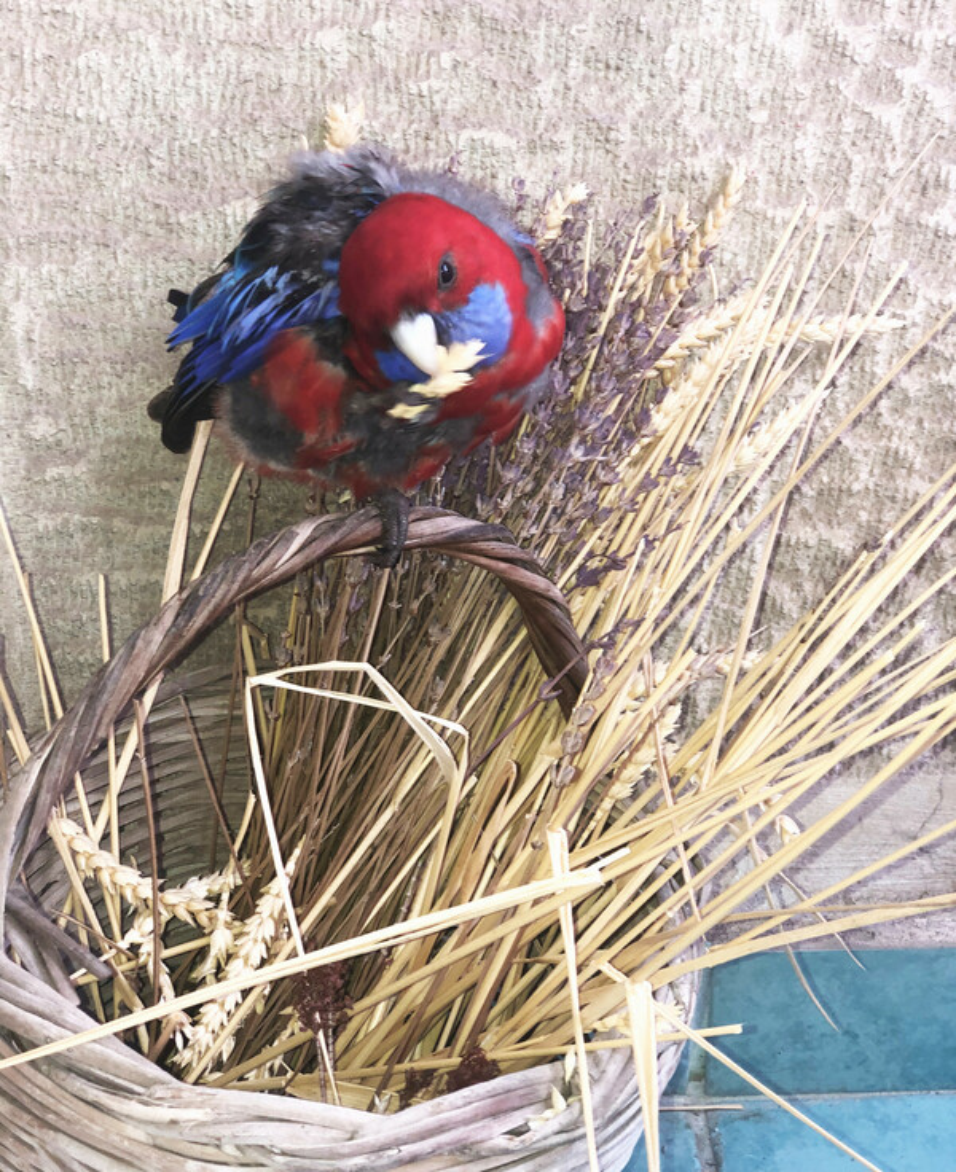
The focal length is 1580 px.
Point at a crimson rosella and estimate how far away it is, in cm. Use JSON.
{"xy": [364, 332], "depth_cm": 48.8}
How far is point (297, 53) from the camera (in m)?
0.618
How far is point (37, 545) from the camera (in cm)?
68.0
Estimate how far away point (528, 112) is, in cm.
63.6
